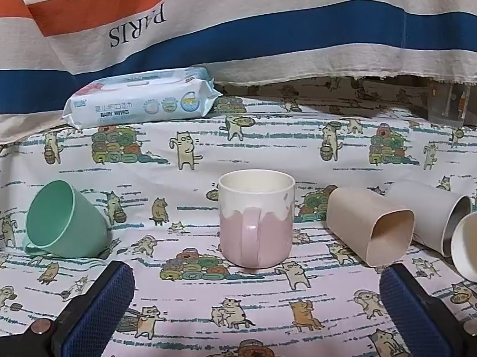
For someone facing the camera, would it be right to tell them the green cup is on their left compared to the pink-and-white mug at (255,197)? No
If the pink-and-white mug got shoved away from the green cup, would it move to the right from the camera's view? Yes
